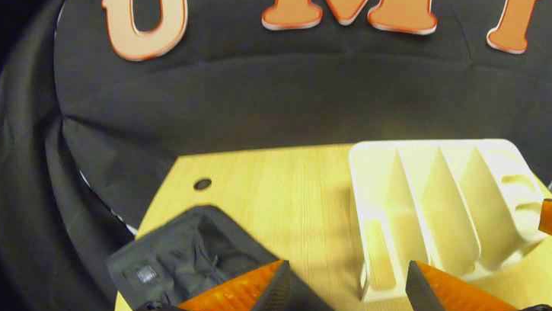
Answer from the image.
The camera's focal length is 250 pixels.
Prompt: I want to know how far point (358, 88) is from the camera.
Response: 557 millimetres.

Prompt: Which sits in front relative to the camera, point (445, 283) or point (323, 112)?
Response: Point (445, 283).

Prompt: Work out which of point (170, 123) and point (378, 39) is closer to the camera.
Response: Point (378, 39).

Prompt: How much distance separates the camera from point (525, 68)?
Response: 370 millimetres.

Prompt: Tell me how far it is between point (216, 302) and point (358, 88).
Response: 582 millimetres.

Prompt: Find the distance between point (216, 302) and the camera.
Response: 91 millimetres.

